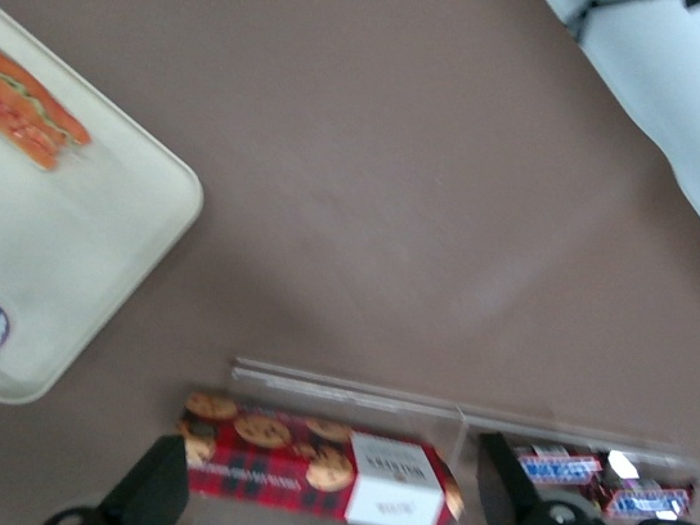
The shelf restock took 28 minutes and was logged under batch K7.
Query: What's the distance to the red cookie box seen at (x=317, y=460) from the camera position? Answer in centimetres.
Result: The distance from the camera to the red cookie box seen at (x=317, y=460) is 39.6 centimetres.
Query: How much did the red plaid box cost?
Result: Can't tell from the photo.
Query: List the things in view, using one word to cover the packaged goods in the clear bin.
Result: Snacks
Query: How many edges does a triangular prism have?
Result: A triangular prism has nine edges.
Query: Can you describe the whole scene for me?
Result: A pale tray holding what looks like a sandwich sits at the left on a plain brownish-grey surface. Along the bottom, a clear divided bin holds a red plaid box with cookies pictured on it and some small wrapped bars. Dark gripper fingers show at the bottom edge, and a pale blue shape is at the upper right.
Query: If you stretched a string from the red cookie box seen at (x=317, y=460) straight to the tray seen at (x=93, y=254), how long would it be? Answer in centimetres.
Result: distance from the red cookie box seen at (x=317, y=460) to the tray seen at (x=93, y=254) is roughly 26.8 centimetres
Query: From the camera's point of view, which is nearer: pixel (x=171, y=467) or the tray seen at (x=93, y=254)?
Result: Depth-wise, of pixel (x=171, y=467) and the tray seen at (x=93, y=254), the nearer is pixel (x=171, y=467).
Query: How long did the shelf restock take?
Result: 28 minutes
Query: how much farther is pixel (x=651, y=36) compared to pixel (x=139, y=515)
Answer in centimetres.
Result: Along the optical axis, pixel (x=651, y=36) is offset behind pixel (x=139, y=515) by 35.4 centimetres.
